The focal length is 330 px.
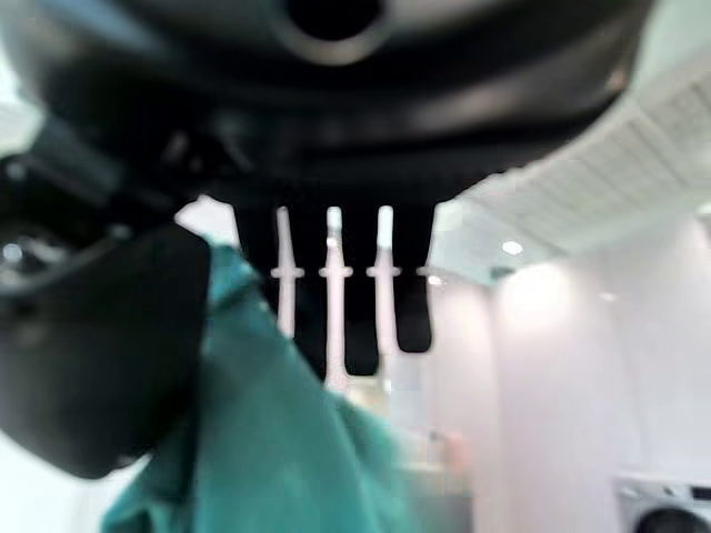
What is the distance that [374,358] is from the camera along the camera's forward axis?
0.119m

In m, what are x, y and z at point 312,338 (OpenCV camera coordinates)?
(-0.013, 0.019, 0.107)

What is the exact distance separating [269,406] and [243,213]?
5.1 cm

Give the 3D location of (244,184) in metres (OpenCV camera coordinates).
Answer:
(-0.023, -0.019, 0.070)

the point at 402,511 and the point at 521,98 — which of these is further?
the point at 402,511

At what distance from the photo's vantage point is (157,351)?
0.067 metres

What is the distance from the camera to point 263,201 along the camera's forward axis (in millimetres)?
75

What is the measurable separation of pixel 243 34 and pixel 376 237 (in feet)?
0.242

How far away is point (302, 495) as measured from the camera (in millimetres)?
83

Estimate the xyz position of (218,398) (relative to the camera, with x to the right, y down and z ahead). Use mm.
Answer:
(-32, 28, 79)

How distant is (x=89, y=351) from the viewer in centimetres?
5.9

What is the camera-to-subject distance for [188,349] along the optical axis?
0.073 meters

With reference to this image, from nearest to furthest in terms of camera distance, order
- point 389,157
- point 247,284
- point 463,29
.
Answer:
point 463,29 < point 389,157 < point 247,284

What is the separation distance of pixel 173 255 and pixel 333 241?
158mm

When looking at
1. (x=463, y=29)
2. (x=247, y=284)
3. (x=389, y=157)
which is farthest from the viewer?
(x=247, y=284)

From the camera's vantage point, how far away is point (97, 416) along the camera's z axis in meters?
0.065

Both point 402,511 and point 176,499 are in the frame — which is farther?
point 402,511

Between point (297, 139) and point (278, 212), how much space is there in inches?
1.62

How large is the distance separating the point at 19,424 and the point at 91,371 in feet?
0.063

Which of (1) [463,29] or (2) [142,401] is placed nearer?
(1) [463,29]

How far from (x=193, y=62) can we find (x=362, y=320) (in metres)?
0.091

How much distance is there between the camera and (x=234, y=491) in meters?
0.081

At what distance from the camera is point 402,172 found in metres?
0.069
